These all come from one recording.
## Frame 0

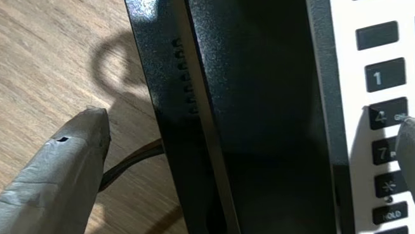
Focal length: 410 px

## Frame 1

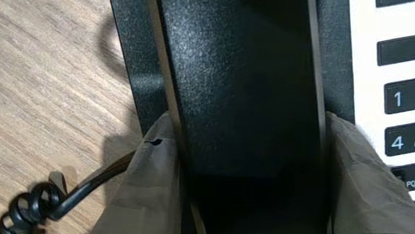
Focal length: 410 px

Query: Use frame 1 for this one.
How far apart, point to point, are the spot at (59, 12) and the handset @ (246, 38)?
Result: 3.6 inches.
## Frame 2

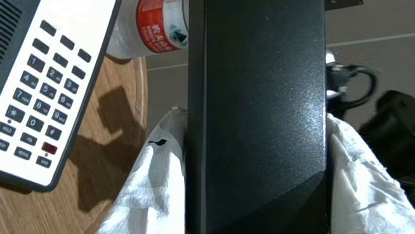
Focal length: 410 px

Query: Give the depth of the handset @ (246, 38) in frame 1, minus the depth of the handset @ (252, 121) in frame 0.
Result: -0.8 inches.
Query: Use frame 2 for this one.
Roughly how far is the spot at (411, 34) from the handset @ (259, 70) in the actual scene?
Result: 38.6 inches.
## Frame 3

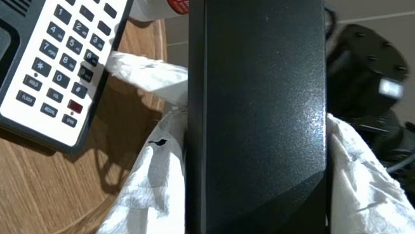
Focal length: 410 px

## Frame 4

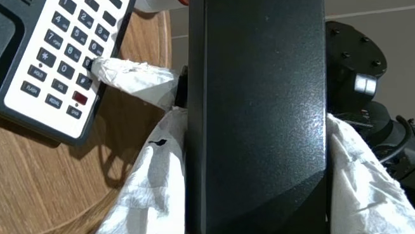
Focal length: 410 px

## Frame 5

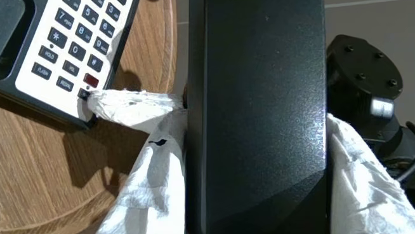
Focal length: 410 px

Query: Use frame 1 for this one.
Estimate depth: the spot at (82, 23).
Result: 6.5 inches.
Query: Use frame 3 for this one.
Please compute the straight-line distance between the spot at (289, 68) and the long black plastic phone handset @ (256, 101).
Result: 0.5 inches.
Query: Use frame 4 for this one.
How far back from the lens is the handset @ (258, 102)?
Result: 3.9 inches.
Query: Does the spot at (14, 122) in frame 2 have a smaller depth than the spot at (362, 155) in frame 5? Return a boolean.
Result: False
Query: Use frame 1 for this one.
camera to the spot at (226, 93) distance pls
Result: 4.3 inches.
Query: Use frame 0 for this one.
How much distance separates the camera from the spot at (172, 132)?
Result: 6.1 inches.
